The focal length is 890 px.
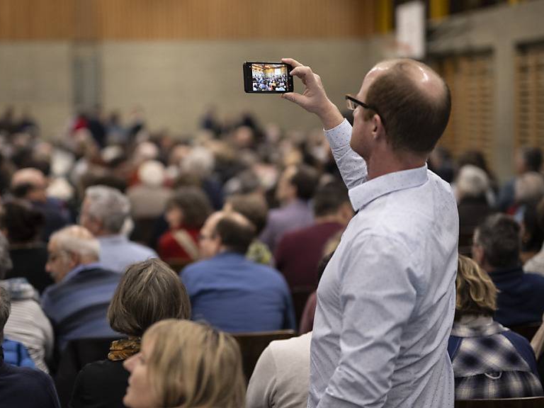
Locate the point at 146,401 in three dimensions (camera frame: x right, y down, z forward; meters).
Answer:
(-0.28, 0.44, 1.98)

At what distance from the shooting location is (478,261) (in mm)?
4258

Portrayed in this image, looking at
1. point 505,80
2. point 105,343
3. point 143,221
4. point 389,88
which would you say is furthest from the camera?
point 505,80

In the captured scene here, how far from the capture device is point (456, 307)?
3.13m

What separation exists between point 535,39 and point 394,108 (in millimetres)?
12031

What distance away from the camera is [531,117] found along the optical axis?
13588 millimetres

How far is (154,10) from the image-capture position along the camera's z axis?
2259 cm

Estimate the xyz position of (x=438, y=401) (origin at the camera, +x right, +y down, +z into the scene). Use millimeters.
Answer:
(399, 474, 2130)

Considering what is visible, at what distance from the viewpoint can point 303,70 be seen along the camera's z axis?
2392 millimetres

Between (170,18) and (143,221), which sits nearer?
(143,221)

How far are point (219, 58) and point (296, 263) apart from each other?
692 inches

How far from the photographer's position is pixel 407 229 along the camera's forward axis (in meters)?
1.95

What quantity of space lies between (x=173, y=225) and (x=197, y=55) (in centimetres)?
1651

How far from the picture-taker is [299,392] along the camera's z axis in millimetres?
2849

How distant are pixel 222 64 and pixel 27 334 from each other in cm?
1950

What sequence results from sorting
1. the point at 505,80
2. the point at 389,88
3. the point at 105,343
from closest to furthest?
the point at 389,88 < the point at 105,343 < the point at 505,80

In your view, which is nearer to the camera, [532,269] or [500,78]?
[532,269]

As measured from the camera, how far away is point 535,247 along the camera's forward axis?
213 inches

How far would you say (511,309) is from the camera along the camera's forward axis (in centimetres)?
416

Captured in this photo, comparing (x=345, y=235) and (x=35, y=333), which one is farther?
(x=35, y=333)

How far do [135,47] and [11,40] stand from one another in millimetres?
3110

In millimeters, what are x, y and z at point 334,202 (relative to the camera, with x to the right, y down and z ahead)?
(439, -7, 6217)

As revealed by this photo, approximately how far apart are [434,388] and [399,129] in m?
0.62
